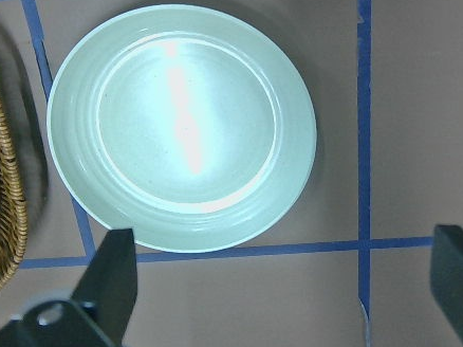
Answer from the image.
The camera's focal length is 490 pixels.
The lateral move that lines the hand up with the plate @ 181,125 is 6.7 cm left.
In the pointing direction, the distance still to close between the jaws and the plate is 22.0 cm.
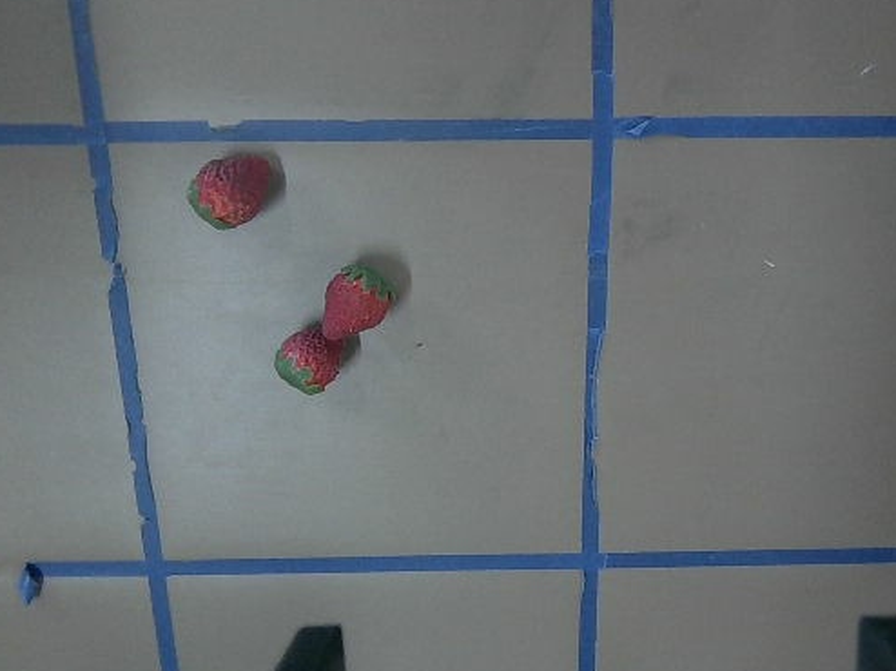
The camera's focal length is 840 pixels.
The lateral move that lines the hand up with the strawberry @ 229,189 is 15.3 cm left.
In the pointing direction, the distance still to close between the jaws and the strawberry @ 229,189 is 23.5 cm.
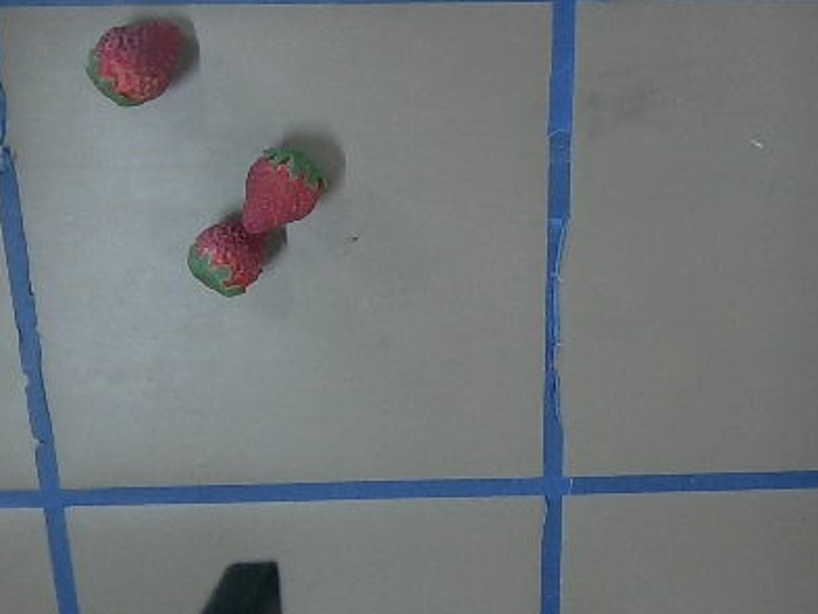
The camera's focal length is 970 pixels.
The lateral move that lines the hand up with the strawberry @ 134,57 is 15.8 cm left.
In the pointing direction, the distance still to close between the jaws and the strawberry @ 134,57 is 23.3 cm.
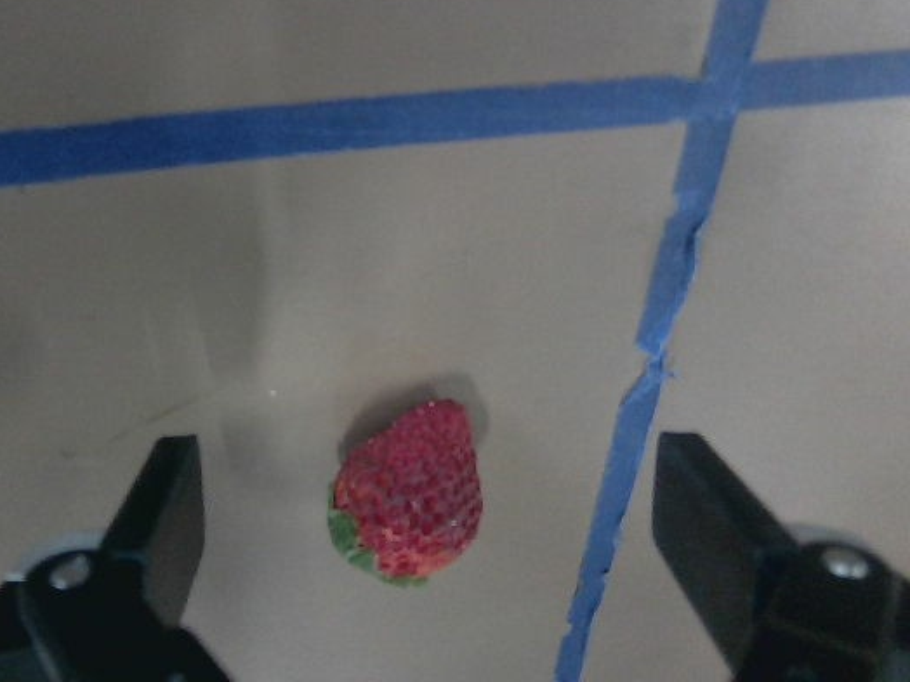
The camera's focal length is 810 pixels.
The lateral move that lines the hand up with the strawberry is 0.4 cm left.
